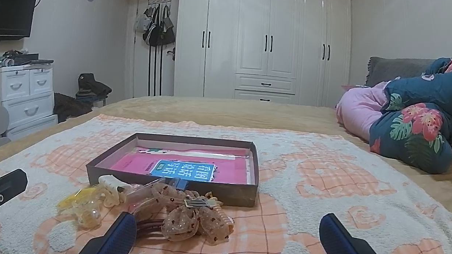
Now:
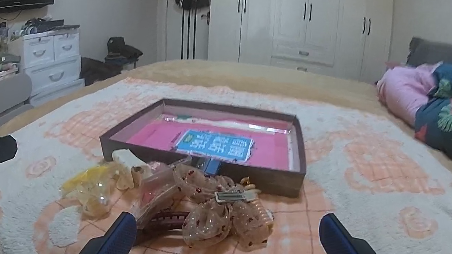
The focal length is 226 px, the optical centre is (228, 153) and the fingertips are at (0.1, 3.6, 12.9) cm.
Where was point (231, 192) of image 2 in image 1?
[197, 200]
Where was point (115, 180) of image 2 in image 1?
[102, 201]
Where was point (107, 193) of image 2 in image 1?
[97, 209]
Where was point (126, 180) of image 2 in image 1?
[112, 199]
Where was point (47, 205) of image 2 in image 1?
[44, 220]
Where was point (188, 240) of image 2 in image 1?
[166, 235]
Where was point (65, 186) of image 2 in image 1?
[60, 204]
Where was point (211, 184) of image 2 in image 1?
[181, 195]
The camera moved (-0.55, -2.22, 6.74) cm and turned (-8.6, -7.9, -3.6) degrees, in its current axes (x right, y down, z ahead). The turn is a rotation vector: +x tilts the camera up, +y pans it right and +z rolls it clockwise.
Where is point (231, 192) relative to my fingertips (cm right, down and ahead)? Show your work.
Match in image 1: (197, 200)
Lens distortion: small
With the camera's turn undone = (197, 200) rotated by (8.6, 7.9, 3.6) degrees = (227, 164)
Parallax in y = 164 - 192 = -28 px
Pixels from centre = 164 - 153 = 11 px
Depth = (focal length * move down - pixels from centre * move ahead) / parallax = (226 * (-2.22) - 11 * 6.74) / (-28) = (-501.72 - 74.14) / (-28) = -575.86 / (-28) = 20.6 cm
Right of the camera = (x - centre x) * depth / focal length = (231 - 228) * 20.6 / 226 = 0.3 cm
Down from the camera = (y - centre y) * depth / focal length = (192 - 153) * 20.6 / 226 = 3.6 cm
Offset = (right, down, depth) - fingertips = (0.3, 3.6, 20.6) - (0.1, 3.6, 12.9) = (0.2, 0.0, 7.7) cm
If I closed now, would that point be between the fingertips? no
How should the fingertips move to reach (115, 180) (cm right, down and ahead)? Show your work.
Match in image 1: (102, 201)
Lens distortion: too large to triangulate
Depth ≈ 26.0 cm
Right of the camera ≈ -14.3 cm
Down from the camera ≈ 3.5 cm
Offset = (right, down, depth) - fingertips = (-14.3, 3.5, 26.0) - (0.1, 3.6, 12.9) = (-14.4, -0.1, 13.1) cm
If I closed now, would that point be between the fingertips? no
